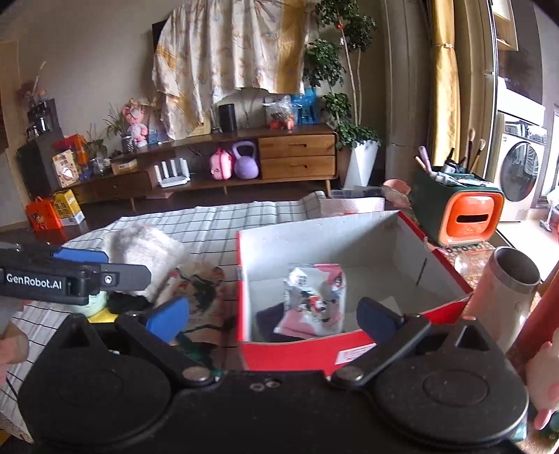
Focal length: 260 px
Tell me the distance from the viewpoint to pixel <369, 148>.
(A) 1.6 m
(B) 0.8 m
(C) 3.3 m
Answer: (A) 1.6 m
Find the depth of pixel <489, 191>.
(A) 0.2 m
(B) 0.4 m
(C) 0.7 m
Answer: (B) 0.4 m
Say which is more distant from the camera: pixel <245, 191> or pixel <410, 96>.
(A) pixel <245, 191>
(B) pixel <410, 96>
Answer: (A) pixel <245, 191>
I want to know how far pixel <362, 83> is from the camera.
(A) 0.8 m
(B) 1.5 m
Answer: (B) 1.5 m
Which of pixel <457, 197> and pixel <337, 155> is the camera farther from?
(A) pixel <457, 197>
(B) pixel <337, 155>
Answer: (B) pixel <337, 155>
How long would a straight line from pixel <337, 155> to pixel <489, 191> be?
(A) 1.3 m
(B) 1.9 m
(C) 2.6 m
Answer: (A) 1.3 m
